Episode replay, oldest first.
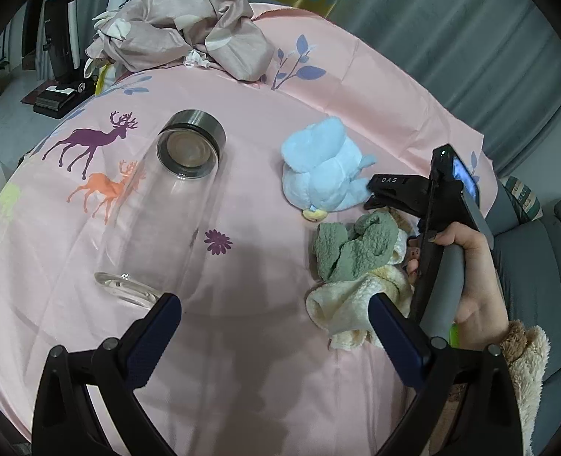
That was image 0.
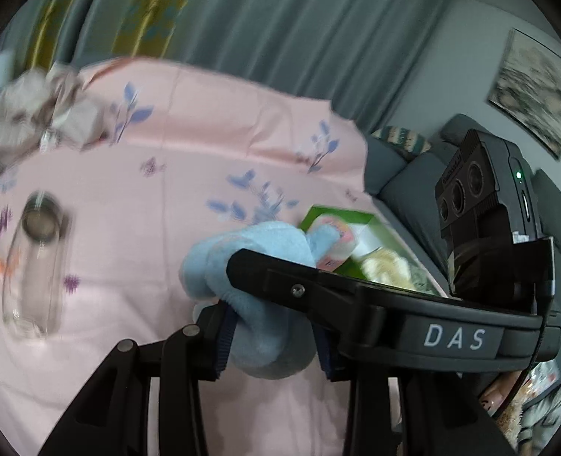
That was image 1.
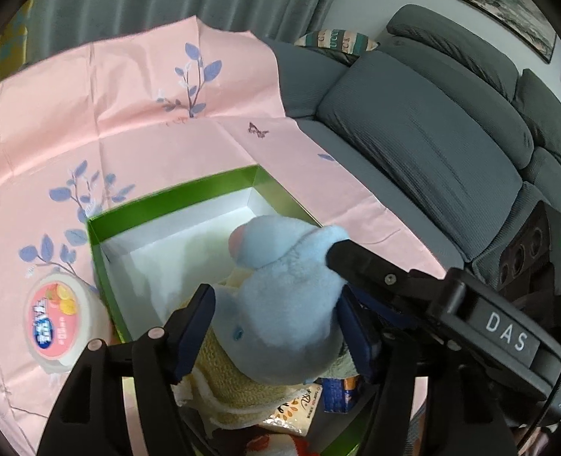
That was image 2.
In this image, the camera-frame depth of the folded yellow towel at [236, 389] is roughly 10.4 centimetres.
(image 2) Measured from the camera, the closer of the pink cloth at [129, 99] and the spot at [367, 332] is the spot at [367, 332].
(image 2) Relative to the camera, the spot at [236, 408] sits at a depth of 9.6 centimetres.
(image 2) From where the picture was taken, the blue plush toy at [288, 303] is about 9.7 centimetres away.
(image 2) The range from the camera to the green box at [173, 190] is 19.9 centimetres.
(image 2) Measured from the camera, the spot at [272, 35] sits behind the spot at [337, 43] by 20.8 centimetres.
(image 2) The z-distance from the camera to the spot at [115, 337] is 10.2 centimetres.
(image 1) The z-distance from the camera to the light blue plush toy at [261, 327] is 9.1 centimetres.
